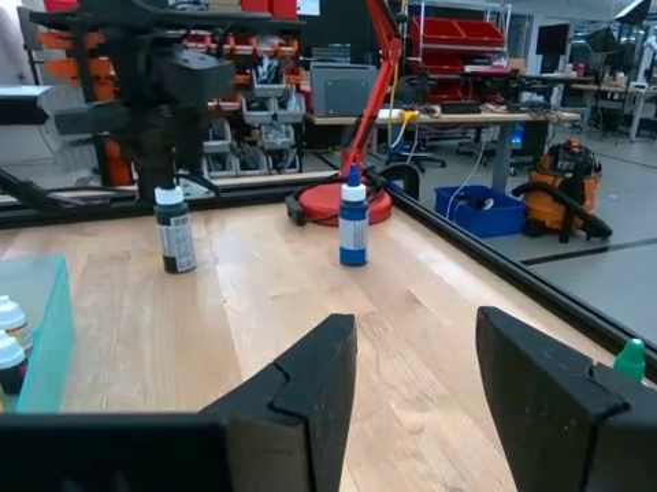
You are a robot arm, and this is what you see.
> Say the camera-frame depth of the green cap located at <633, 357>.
19cm
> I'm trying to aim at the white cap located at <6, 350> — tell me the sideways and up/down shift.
left by 27cm, then down by 12cm
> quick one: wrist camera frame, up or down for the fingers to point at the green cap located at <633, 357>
down
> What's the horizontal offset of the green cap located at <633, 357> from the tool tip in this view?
right by 10cm
